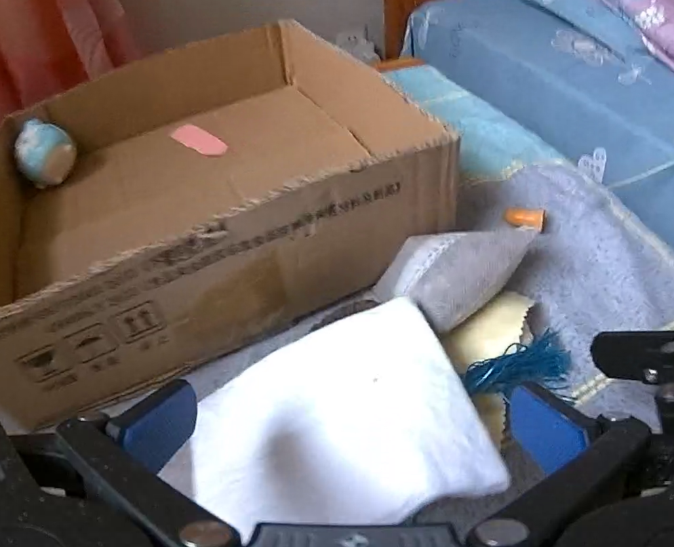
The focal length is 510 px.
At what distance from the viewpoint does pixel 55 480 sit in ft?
0.277

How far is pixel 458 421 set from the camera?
16.0 cm

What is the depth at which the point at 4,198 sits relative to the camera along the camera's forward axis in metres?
0.291

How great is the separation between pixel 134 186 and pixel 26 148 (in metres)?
0.096

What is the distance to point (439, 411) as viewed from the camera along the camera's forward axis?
163 mm

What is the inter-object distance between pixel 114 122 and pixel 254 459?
0.320 meters

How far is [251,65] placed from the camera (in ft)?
1.319

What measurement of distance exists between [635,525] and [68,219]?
1.154ft

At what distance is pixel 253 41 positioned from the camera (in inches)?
15.39

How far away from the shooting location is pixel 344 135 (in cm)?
34.7

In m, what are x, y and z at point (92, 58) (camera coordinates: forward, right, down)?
(0.618, -0.354, -0.306)

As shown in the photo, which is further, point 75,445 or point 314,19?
point 314,19

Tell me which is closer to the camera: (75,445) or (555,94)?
(75,445)

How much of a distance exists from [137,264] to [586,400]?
8.06 inches

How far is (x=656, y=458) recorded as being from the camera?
8.0 centimetres

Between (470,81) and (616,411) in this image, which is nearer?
(616,411)

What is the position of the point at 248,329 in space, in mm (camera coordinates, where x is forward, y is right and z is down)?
(238, -42, 27)

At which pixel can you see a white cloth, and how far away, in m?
(339, 421), 0.169 m
